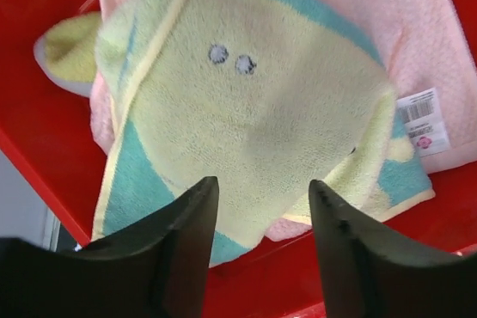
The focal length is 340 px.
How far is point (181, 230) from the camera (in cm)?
8.8
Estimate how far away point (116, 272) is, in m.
0.05
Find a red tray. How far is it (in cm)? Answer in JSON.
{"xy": [263, 294], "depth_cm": 24.7}
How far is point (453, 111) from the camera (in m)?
0.21
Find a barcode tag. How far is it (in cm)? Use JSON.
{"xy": [419, 112], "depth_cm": 21.5}
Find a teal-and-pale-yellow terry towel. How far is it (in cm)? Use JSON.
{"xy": [241, 81], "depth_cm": 17.2}
